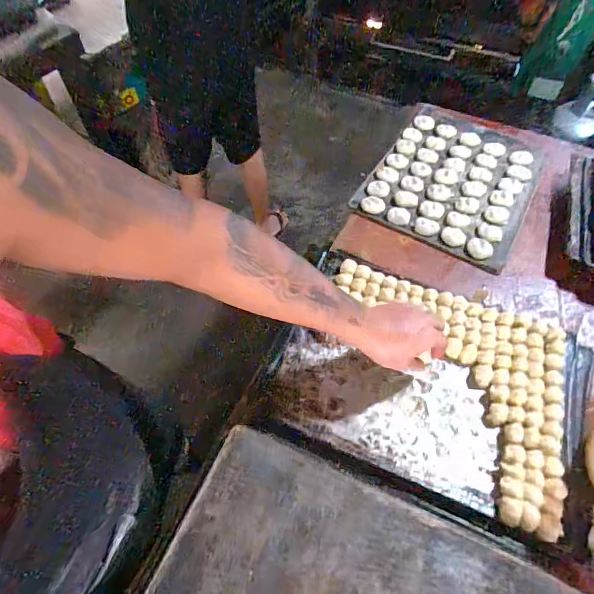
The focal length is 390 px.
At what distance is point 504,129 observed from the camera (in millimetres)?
970

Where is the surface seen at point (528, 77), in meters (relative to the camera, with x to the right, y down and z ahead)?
(1.077, -1.023, 1.825)

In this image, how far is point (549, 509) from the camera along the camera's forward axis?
19.40 inches

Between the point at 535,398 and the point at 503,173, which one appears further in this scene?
the point at 503,173

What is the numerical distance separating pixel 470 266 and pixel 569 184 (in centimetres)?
33.0

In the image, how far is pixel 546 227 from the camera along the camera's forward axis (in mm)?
815

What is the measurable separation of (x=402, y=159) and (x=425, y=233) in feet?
0.732

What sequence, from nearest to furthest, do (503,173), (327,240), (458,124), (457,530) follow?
(457,530) → (327,240) → (503,173) → (458,124)

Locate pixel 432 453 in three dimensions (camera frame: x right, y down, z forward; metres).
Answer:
(0.191, 0.220, 0.552)

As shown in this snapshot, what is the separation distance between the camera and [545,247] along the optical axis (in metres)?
0.781

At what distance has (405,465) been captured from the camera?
0.537 m

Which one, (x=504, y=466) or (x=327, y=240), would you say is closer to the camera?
(x=504, y=466)

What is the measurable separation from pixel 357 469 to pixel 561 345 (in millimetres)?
379

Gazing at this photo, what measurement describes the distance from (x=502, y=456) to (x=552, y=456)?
6.3 cm

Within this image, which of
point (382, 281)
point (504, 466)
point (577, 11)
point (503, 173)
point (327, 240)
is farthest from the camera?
point (577, 11)

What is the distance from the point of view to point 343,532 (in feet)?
1.549

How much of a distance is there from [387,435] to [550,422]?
0.753ft

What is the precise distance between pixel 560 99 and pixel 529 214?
1426 mm

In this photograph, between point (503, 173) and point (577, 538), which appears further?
point (503, 173)

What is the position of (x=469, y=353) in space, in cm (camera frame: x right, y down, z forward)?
(27.6, 9.1, 62.5)

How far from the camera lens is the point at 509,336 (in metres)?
0.634

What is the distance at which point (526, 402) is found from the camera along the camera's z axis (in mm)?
575

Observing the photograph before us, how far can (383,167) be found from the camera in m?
0.894
